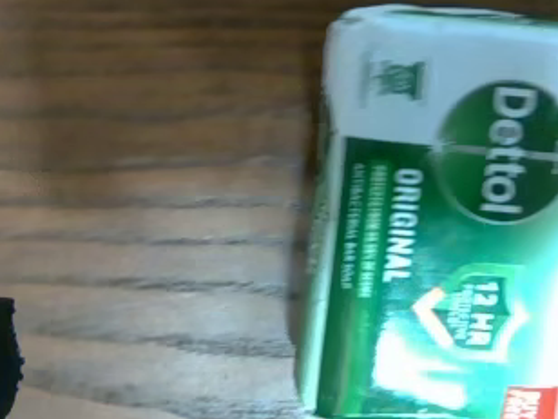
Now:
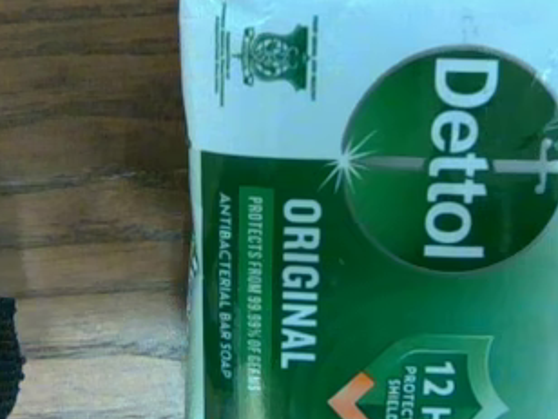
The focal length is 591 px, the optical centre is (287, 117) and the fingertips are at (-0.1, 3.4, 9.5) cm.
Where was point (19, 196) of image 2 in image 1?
[182, 169]
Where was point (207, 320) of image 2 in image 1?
[336, 248]
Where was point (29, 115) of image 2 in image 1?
[196, 111]
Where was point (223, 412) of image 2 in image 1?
[340, 312]
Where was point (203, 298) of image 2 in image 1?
[336, 233]
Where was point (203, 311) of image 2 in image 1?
[335, 241]
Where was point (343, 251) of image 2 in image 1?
[431, 204]
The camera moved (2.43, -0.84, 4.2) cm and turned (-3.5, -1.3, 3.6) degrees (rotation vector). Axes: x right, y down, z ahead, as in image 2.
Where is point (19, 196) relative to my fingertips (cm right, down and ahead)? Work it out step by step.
Same point in image 1: (182, 169)
Lens distortion: small
Corrected for the turn = (182, 169) rotated by (3.5, 1.3, -3.6) degrees = (198, 139)
Parallax in x = 198 - 19 = 179 px
Pixels from centre = 198 - 287 = -89 px
Depth = (focal length × move right - pixels from centre × move ahead) / parallax = (591 × 2.43 - (-89) × 4.2) / 179 = (1436.13 - (-373.8)) / 179 = 1809.93 / 179 = 10.1 cm
Right of the camera = (x - centre x) × depth / focal length = (19 - 287) × 10.1 / 591 = -4.6 cm
Down from the camera = (y - centre y) × depth / focal length = (196 - 117) × 10.1 / 591 = 1.4 cm
Offset = (right, down, depth) - fingertips = (-4.6, 1.4, 10.1) - (-0.1, 3.4, 9.5) = (-4.5, -2.0, 0.6) cm
Between the fingers? maybe
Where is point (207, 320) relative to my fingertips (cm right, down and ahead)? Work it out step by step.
Same point in image 1: (336, 248)
Lens distortion: small
Corrected for the turn = (336, 248) rotated by (3.5, 1.3, -3.6) degrees = (356, 207)
Parallax in x = 356 - 207 = 149 px
Pixels from centre = 356 - 287 = 69 px
Depth = (focal length × move right - pixels from centre × move ahead) / parallax = (591 × 2.43 - 69 × 4.2) / 149 = (1436.13 - 289.8) / 149 = 1146.33 / 149 = 7.7 cm
Right of the camera = (x - centre x) × depth / focal length = (207 - 287) × 7.7 / 591 = -1.0 cm
Down from the camera = (y - centre y) × depth / focal length = (320 - 117) × 7.7 / 591 = 2.6 cm
Offset = (right, down, depth) - fingertips = (-1.0, 2.6, 7.7) - (-0.1, 3.4, 9.5) = (-0.9, -0.8, -1.8) cm
Between the fingers? maybe
